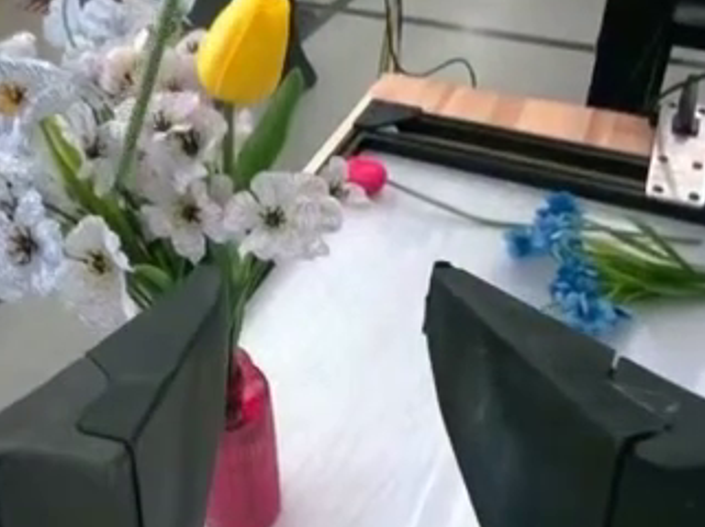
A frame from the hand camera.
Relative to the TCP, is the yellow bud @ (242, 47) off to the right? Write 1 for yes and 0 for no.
0
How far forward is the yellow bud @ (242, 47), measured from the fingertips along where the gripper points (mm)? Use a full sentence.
In the gripper's forward direction, the gap from the tips to the yellow bud @ (242, 47) measures 168mm.
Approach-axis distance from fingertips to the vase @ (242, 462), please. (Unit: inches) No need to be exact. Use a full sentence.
The forward distance from the fingertips along the gripper's pointing direction to the vase @ (242, 462) is 9in.
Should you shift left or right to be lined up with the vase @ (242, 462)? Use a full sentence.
The vase @ (242, 462) is positioned to the gripper's left.
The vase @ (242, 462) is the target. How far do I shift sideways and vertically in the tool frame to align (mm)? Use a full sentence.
Aligning the claw with the vase @ (242, 462) in the tool frame takes 24mm to the left and 238mm down.
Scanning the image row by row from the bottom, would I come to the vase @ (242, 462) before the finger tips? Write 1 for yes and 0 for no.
1.
